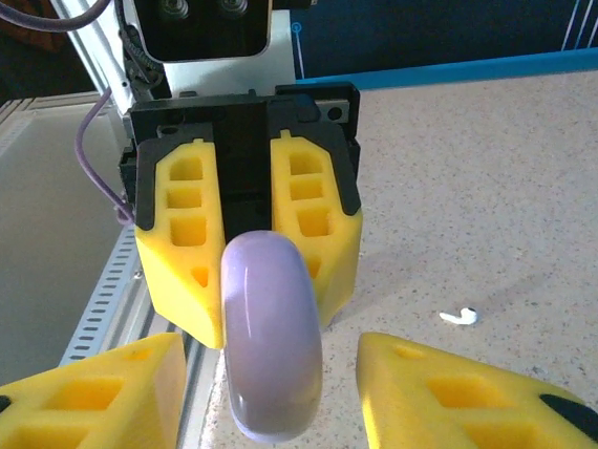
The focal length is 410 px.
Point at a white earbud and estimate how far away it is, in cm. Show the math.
Position in the image: (460, 315)
Edges: (440, 316), (477, 316)
Span in pixels = 477 - 440 = 37 px
True span: about 3.2 cm
Depth = focal length * true span / span in pixels = 410 * 3.2 / 37 = 35.5 cm
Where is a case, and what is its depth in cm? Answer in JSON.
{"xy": [271, 349], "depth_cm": 8.0}
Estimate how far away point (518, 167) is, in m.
0.500
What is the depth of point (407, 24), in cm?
67.6
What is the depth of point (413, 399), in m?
0.062
